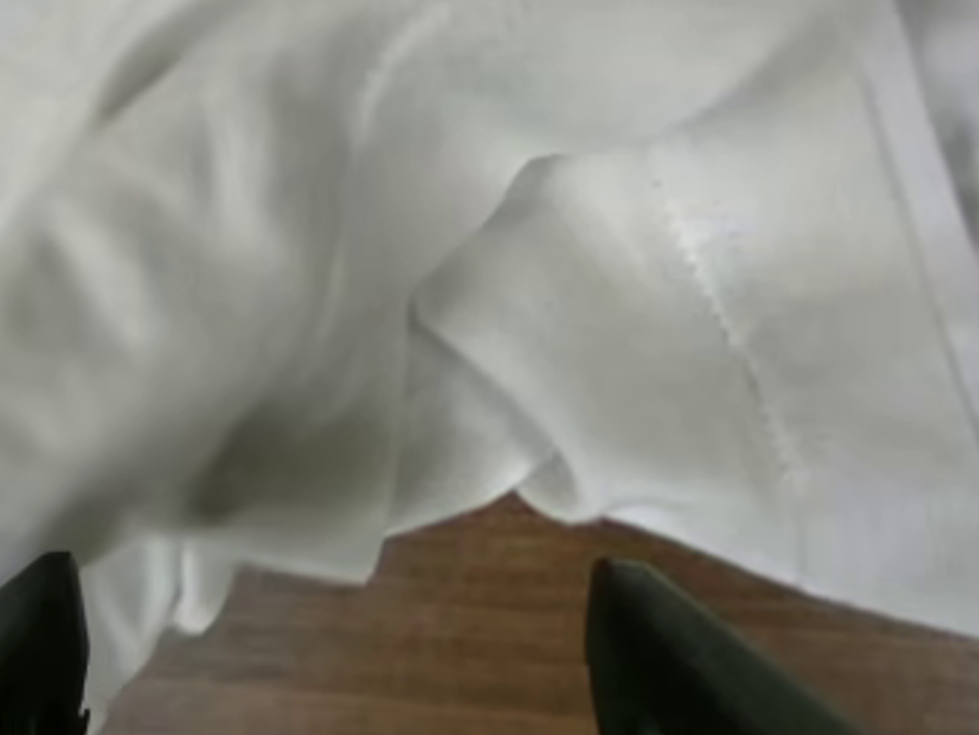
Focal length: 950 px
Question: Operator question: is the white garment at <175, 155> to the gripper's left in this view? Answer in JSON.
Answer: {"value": true}

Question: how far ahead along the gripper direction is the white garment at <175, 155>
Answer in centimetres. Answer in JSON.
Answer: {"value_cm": 5.9}

